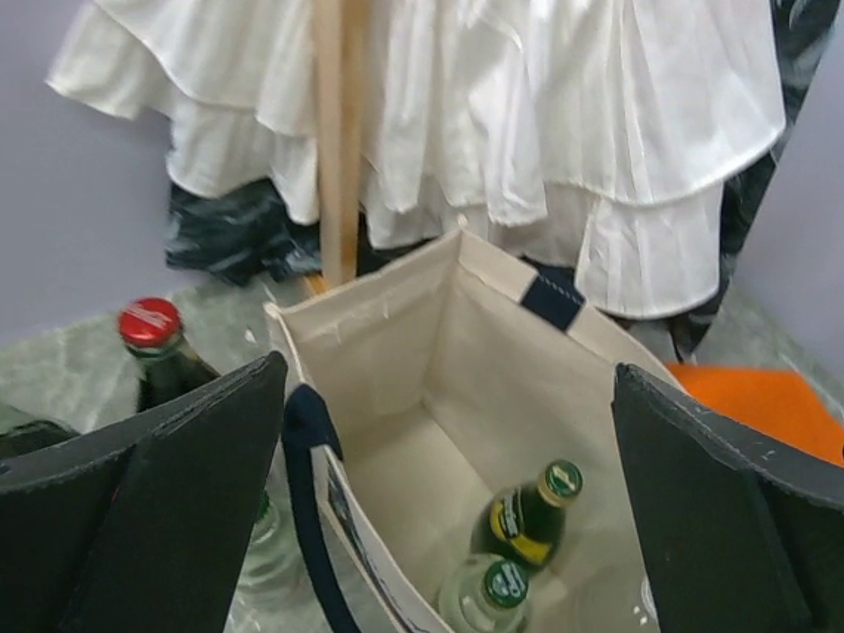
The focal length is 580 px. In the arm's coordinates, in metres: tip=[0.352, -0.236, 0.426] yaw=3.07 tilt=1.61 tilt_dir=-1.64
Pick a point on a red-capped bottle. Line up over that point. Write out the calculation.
Red-capped bottle: at (154, 340)
Going straight down, the gripper lands at: (393, 563)
Error right in the image ≈ -0.126 m
Error up in the image ≈ 0.084 m
Image right, in the arm's axes = (cos(yaw), sin(yaw)) = (cos(3.07), sin(3.07)) = (-0.997, 0.072)
Image up, in the arm's axes = (-sin(yaw), cos(yaw)) = (-0.072, -0.997)
Move = error right * image right + error up * image up = -0.126 * (-0.997, 0.072) + 0.084 * (-0.072, -0.997) = (0.120, -0.093) m
Goal = tip + move = (0.352, -0.236) + (0.120, -0.093) = (0.472, -0.329) m
Length of the move = sqrt(0.120^2 + (-0.093)^2) = 0.152 m
Already lined up (within 0.02 m)? 0.152 >= 0.02, so no
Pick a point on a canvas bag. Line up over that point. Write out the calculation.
Canvas bag: at (383, 345)
Going straight down, the gripper lands at: (393, 563)
Error right in the image ≈ -0.018 m
Error up in the image ≈ 0.175 m
Image right, in the arm's axes = (cos(yaw), sin(yaw)) = (cos(3.07), sin(3.07)) = (-0.997, 0.072)
Image up, in the arm's axes = (-sin(yaw), cos(yaw)) = (-0.072, -0.997)
Move = error right * image right + error up * image up = -0.018 * (-0.997, 0.072) + 0.175 * (-0.072, -0.997) = (0.005, -0.176) m
Goal = tip + move = (0.352, -0.236) + (0.005, -0.176) = (0.357, -0.412) m
Length of the move = sqrt(0.005^2 + (-0.176)^2) = 0.176 m
Already lined up (within 0.02 m)? 0.176 >= 0.02, so no
